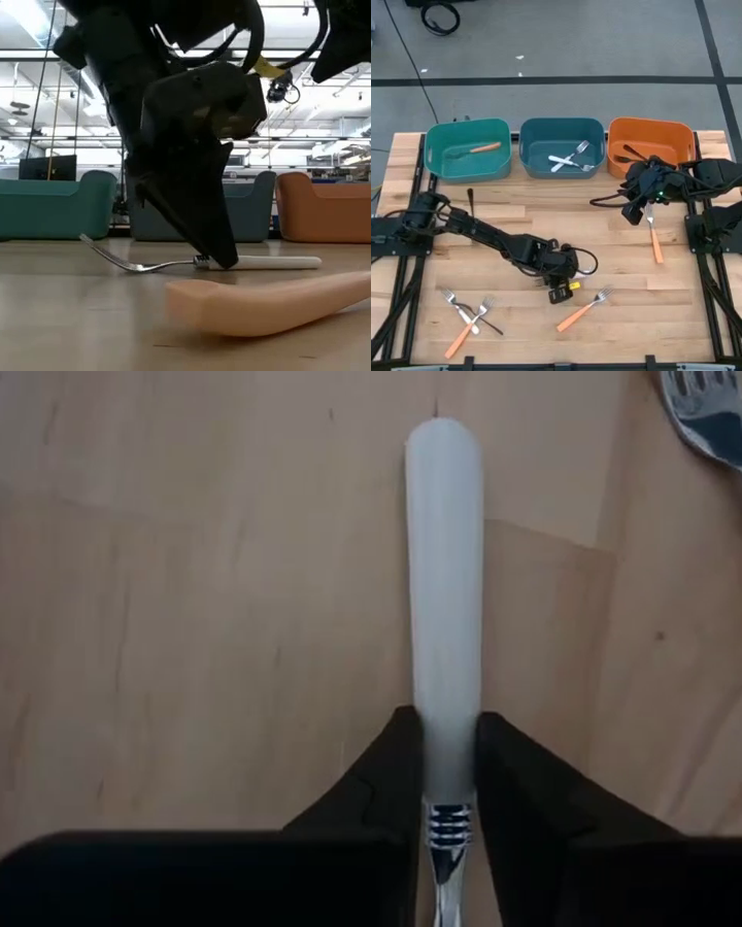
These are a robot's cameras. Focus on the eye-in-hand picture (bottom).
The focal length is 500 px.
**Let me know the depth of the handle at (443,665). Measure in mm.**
82 millimeters.

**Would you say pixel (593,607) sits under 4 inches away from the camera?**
Yes.

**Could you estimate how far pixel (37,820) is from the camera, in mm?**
86 millimeters.

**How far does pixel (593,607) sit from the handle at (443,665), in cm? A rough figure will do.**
3 centimeters.

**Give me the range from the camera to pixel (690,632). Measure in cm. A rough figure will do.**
9 centimeters.

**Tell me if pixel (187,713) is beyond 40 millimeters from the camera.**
Yes.

